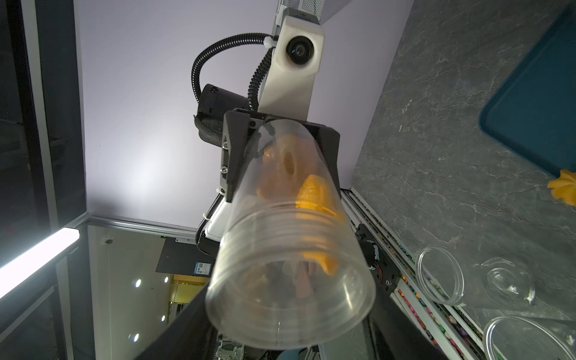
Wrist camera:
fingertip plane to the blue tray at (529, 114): 9.3 inches
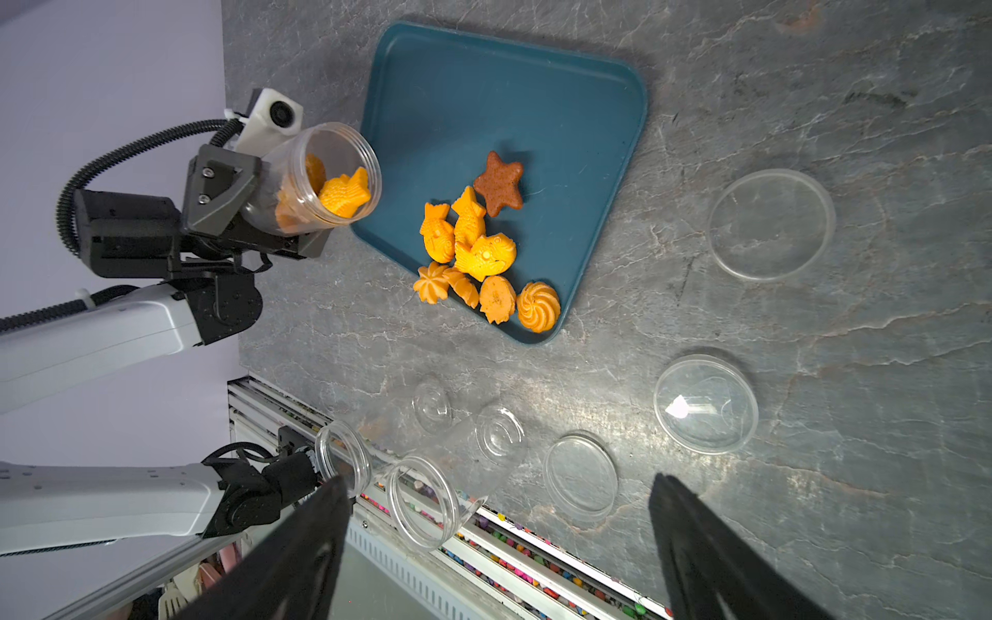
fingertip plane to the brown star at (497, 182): 10.0 inches
